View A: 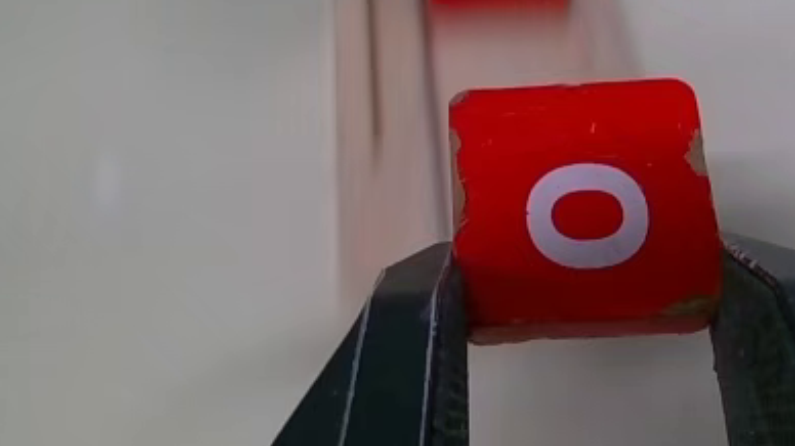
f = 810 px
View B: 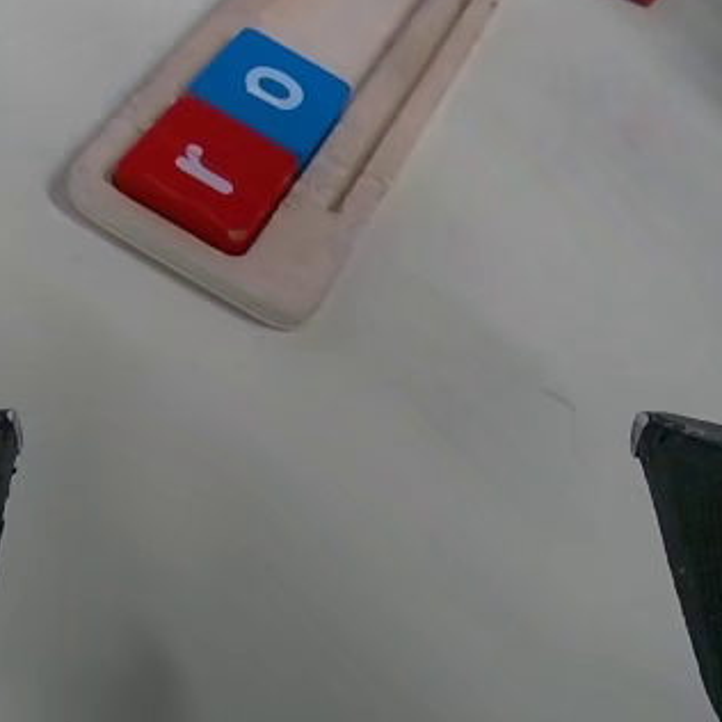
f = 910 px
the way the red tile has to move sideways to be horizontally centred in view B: right.
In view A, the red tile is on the right.
